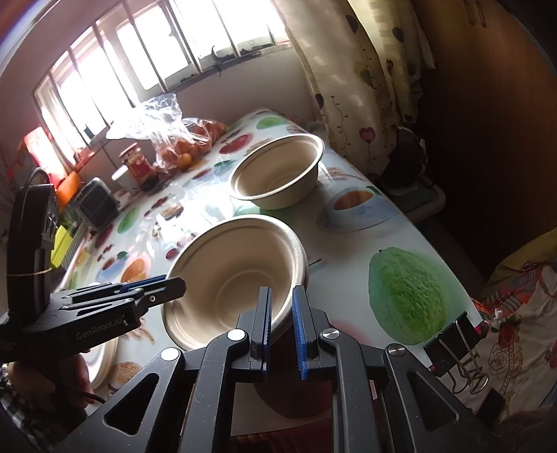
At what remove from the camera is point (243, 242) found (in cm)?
19.8

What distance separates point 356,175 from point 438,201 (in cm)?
55.2

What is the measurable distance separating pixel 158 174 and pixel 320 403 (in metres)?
0.631

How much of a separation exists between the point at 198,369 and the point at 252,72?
0.801 m

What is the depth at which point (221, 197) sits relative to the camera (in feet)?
1.124

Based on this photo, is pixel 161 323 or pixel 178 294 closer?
pixel 178 294

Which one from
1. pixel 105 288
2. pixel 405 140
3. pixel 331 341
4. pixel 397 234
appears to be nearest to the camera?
pixel 331 341

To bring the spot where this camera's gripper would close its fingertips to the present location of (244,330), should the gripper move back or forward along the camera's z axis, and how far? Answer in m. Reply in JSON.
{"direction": "back", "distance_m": 0.044}

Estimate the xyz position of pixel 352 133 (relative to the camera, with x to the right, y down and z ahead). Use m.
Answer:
(0.188, -0.261, 0.473)

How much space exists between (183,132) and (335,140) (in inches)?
15.81

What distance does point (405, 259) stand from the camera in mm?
169

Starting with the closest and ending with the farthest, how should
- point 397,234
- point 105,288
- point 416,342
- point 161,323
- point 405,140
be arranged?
point 416,342 → point 105,288 → point 397,234 → point 161,323 → point 405,140

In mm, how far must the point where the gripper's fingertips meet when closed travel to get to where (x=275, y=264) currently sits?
61

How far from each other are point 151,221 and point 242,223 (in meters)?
0.291

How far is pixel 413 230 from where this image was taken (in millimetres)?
187

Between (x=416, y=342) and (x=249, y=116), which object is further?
(x=249, y=116)

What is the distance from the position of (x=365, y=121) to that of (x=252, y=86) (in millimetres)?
422

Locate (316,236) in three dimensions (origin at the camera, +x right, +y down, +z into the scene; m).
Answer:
(0.040, -0.001, 0.221)

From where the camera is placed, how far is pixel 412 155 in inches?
21.19

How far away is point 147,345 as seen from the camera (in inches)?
7.78

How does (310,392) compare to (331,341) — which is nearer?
(331,341)

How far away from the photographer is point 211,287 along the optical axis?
0.651 feet

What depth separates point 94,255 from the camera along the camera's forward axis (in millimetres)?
402

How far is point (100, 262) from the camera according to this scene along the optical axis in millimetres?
366

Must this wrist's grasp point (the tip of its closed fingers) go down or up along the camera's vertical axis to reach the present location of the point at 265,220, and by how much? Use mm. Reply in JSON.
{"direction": "up", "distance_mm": 51}

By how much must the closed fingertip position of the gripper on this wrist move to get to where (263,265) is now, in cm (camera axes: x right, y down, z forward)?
(-1.5, -1.0, 6.8)

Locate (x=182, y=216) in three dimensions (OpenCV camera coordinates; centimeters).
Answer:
(-16.4, -3.5, 34.5)
